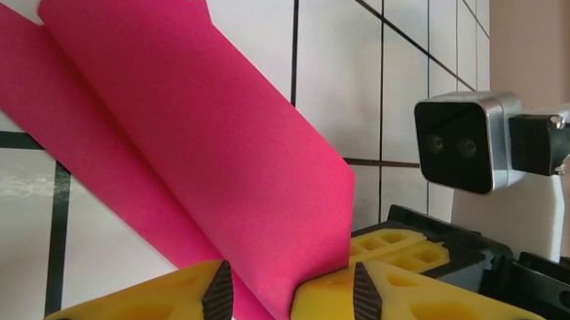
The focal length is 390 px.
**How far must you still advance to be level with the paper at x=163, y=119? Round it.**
4 centimetres

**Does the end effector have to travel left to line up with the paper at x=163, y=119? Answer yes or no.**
yes

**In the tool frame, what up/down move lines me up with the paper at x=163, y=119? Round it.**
3 centimetres up

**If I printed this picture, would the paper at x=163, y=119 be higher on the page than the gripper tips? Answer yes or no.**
yes

